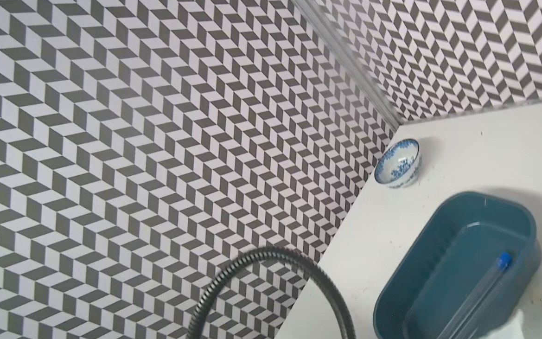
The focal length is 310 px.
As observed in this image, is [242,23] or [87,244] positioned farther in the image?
[242,23]

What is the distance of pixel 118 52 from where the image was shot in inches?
25.45

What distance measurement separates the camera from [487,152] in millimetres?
498

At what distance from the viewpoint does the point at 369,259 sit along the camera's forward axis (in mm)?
576

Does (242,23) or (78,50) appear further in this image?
(242,23)

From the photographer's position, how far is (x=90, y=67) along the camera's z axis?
2.076 ft

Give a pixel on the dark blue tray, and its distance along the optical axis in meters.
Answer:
[462, 202], 0.415 meters

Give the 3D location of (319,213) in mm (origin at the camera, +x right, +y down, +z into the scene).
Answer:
(127, 104, 777)

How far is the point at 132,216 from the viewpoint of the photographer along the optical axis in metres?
0.646

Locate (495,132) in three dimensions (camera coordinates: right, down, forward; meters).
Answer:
(0.427, -0.070, 0.514)

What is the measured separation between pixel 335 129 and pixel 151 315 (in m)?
0.544

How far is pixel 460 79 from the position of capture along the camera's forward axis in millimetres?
581

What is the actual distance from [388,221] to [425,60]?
331mm

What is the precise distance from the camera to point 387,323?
41.0 cm

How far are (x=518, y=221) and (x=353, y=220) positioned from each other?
386 millimetres

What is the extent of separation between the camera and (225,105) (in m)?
0.704

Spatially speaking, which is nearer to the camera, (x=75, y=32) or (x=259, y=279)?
(x=75, y=32)

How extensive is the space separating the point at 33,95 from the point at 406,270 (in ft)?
2.055
